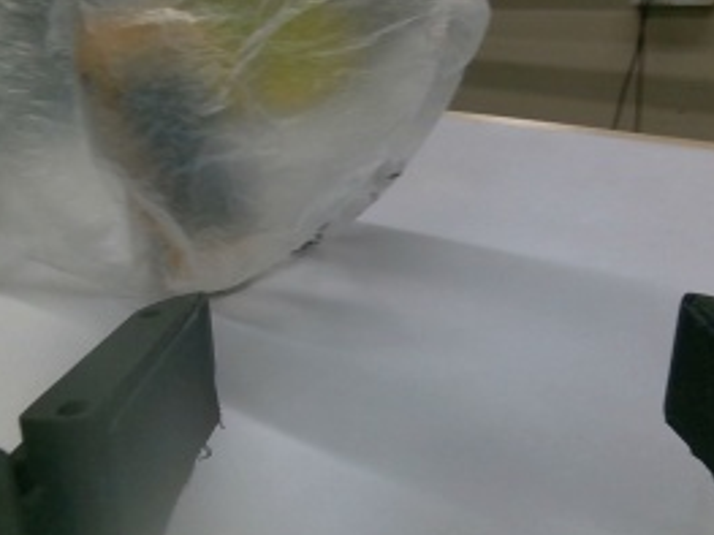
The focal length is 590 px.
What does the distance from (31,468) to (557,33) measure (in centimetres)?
164.0

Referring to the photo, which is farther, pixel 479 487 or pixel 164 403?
pixel 479 487

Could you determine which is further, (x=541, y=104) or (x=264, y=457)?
(x=541, y=104)

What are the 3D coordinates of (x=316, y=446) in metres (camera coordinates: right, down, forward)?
(-0.014, 0.064, 0.209)

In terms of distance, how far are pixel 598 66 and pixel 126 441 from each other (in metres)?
1.621

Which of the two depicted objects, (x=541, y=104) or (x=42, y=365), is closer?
(x=42, y=365)

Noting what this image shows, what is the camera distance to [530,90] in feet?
5.200

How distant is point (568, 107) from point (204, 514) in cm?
157.2

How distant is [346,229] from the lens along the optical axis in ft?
1.159

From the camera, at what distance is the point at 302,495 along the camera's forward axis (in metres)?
0.192

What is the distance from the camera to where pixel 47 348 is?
0.928 ft

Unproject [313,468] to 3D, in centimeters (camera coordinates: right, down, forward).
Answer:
(-1.5, 6.9, 20.1)

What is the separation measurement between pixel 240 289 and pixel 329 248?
57 millimetres

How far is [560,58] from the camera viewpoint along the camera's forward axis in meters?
1.506

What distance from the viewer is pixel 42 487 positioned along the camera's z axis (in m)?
0.067

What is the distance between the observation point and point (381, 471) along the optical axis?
0.196 metres

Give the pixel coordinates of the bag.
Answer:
(14, 112)

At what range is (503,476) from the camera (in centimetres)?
18.8
